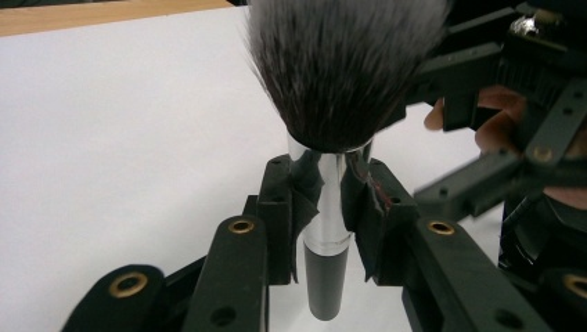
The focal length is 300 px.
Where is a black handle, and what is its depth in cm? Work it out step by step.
Pixel: (326, 281)
Opposite edges: (308, 283), (343, 285)
Span in pixels = sqrt((343 - 308)^2 + (285 - 283)^2) = 35 px
Physical span ≈ 1.5 cm
Depth = focal length * physical span / span in pixels = 300 * 1.5 / 35 = 12.9 cm
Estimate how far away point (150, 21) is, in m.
0.395
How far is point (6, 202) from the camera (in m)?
0.186
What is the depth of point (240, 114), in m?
0.317
